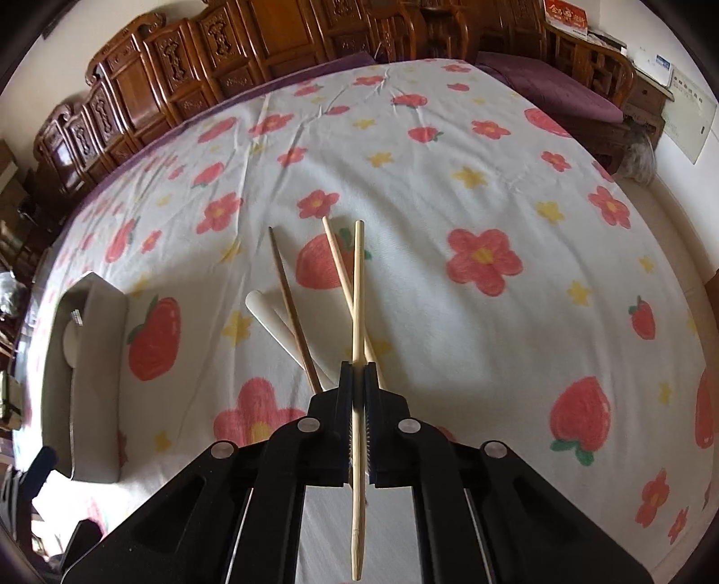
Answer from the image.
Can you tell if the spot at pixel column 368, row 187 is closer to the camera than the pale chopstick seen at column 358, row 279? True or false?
False.
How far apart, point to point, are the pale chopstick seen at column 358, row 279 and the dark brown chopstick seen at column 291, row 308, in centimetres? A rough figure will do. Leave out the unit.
5
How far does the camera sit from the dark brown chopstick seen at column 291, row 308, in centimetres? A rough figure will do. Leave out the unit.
18
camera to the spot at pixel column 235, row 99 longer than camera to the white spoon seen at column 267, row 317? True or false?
True.
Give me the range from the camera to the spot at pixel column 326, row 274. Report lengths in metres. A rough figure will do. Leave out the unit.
0.19
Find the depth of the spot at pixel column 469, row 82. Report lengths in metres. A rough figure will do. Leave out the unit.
0.31
